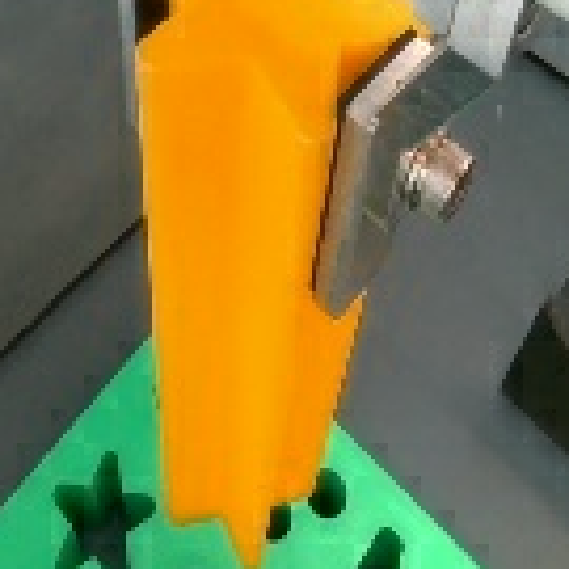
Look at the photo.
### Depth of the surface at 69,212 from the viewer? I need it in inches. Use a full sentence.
The surface at 69,212 has a depth from the camera of 17.9 in.

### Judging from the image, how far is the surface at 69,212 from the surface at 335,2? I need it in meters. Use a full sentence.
The distance from the surface at 69,212 to the surface at 335,2 is 0.369 m.

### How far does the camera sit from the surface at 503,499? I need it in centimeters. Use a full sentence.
The surface at 503,499 lies at roughly 41.6 cm from the camera.

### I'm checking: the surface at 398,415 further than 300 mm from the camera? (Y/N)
Y

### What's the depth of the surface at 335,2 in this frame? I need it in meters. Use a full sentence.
The surface at 335,2 has a depth from the camera of 0.122 m.

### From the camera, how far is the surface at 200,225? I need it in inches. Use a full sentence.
In camera coordinates, the surface at 200,225 has a depth of 5.4 in.

